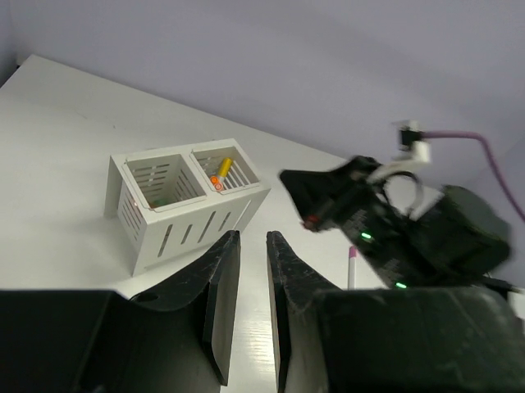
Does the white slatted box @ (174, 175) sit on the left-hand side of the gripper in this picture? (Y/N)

Y

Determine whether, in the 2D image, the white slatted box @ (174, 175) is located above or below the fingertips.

Above

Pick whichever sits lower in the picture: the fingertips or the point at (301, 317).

The point at (301, 317)

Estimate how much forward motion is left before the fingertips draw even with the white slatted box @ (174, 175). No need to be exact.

Roughly 24 cm

